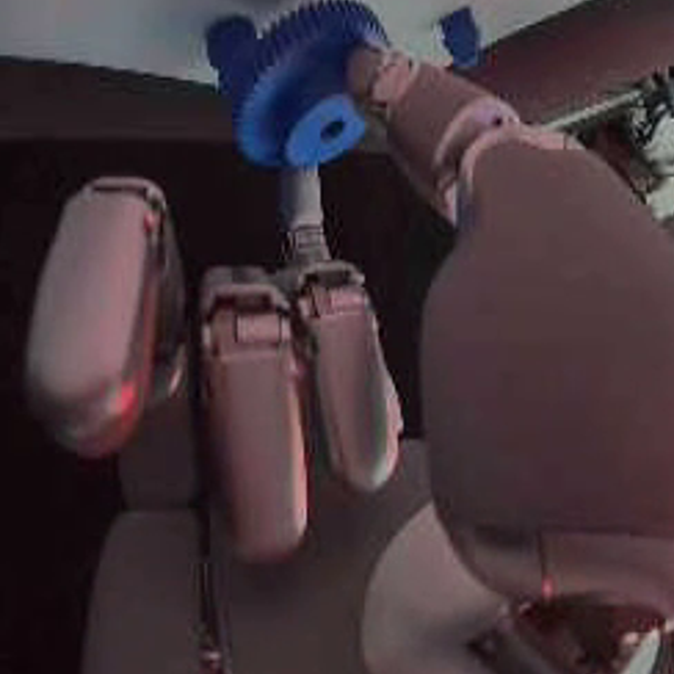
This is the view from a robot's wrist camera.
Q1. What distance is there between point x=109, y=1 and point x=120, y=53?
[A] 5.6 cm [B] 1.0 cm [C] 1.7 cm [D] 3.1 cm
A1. [D]

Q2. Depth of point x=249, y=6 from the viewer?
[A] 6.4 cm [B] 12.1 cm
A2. [B]

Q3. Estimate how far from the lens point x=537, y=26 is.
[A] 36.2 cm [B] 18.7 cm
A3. [B]

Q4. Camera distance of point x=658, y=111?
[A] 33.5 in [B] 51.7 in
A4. [A]

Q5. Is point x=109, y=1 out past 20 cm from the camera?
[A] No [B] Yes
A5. [A]

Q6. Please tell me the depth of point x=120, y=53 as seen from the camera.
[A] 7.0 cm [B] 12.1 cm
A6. [B]

